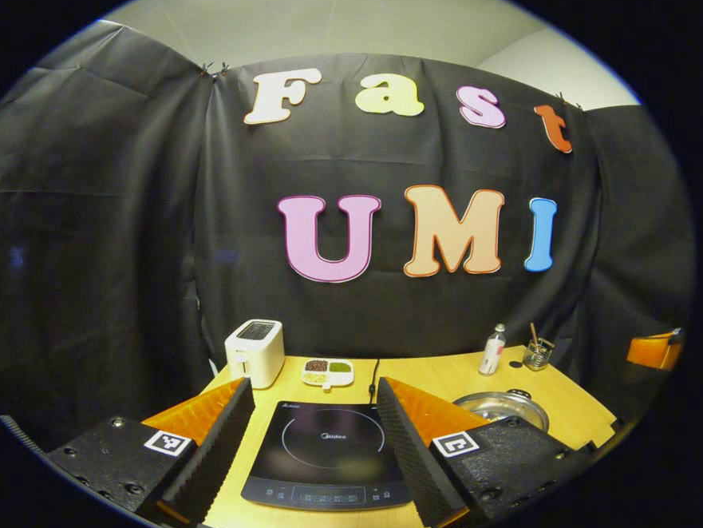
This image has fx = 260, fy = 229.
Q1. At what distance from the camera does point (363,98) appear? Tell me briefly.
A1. Measured from the camera, point (363,98) is 0.723 meters away.

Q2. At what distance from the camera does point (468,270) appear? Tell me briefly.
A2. Measured from the camera, point (468,270) is 0.767 meters away.

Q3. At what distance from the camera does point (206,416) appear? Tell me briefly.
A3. Measured from the camera, point (206,416) is 0.081 meters away.

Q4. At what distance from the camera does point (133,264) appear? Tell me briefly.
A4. Measured from the camera, point (133,264) is 0.476 meters away.

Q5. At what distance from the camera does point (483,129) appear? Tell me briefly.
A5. Measured from the camera, point (483,129) is 0.708 meters away.

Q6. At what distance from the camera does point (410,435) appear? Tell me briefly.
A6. Measured from the camera, point (410,435) is 0.080 meters away.

